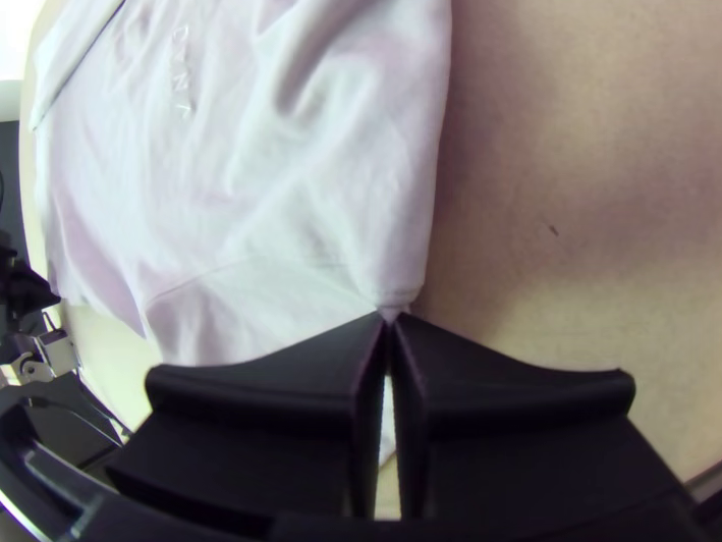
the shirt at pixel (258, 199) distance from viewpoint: 14.0 centimetres
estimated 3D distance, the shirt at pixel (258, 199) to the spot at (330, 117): 4.8 centimetres
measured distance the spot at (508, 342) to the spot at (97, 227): 31.5 centimetres
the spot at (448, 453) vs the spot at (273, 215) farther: The spot at (273, 215)
